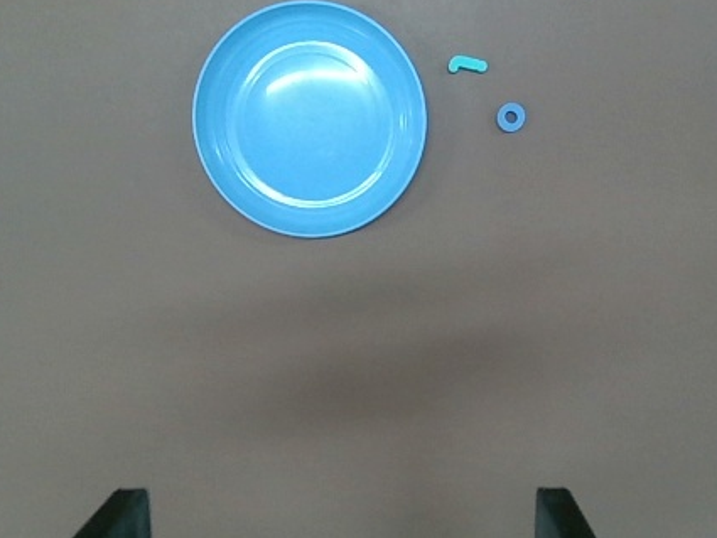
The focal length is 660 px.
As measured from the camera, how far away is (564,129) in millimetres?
573

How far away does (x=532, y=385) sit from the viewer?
0.623 m

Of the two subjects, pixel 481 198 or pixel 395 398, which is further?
pixel 395 398

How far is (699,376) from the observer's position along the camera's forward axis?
0.620 meters

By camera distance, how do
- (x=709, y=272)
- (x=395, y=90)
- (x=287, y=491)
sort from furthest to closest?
1. (x=287, y=491)
2. (x=709, y=272)
3. (x=395, y=90)

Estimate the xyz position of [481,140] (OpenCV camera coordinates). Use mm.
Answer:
(110, -114, 576)

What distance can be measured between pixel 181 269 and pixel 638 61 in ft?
1.474

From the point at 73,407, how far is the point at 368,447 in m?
0.284

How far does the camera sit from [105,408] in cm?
63.4

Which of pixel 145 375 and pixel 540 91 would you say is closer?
pixel 540 91

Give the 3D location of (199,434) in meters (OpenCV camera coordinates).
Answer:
(-0.152, 0.159, 0.638)

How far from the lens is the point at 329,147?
0.574 meters

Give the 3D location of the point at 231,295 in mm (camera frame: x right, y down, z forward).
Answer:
(-116, 25, 609)

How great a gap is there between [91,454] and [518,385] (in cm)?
41.7

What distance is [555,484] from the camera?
0.644 m

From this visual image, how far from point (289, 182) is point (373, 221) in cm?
8.3

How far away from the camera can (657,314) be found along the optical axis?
60.7 centimetres

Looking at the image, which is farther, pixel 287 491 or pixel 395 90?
pixel 287 491

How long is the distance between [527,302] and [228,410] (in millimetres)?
301

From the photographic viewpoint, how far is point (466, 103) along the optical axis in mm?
570

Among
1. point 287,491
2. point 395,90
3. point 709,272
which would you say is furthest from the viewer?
point 287,491

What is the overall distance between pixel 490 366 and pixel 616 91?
0.905 ft

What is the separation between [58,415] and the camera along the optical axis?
63.7cm
